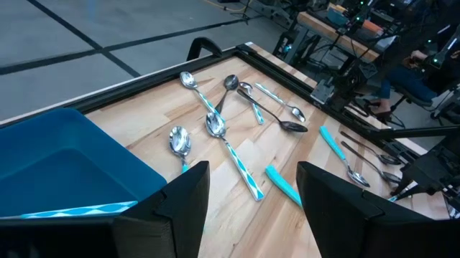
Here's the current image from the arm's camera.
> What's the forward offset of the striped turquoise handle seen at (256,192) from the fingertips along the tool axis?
9.4 inches
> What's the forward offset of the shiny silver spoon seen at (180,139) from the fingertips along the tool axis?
11.1 inches
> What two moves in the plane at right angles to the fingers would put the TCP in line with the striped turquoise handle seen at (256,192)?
right: 1.2 inches and down: 7.0 inches
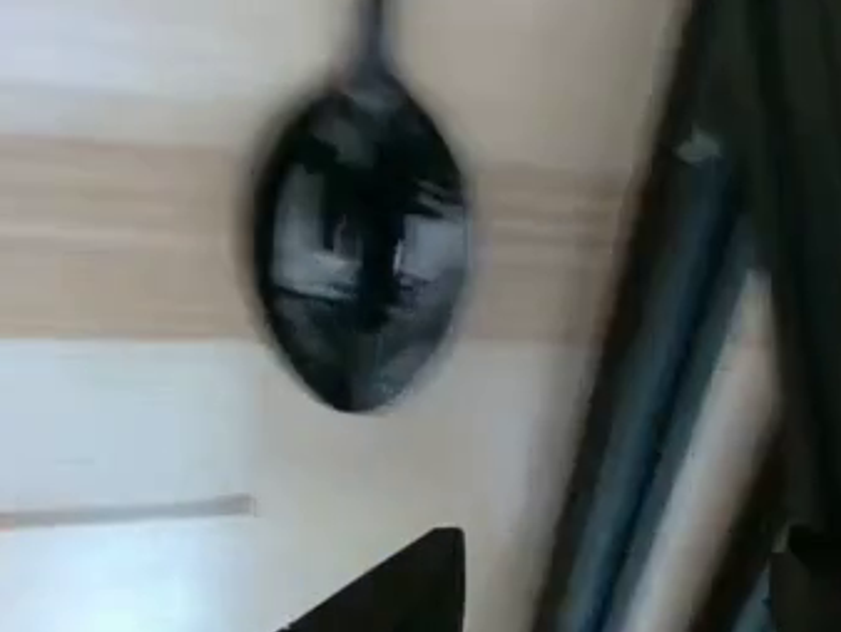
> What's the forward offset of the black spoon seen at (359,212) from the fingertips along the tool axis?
1.8 inches
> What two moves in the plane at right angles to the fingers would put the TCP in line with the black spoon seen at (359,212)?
left: 1.6 inches and up: 1.6 inches
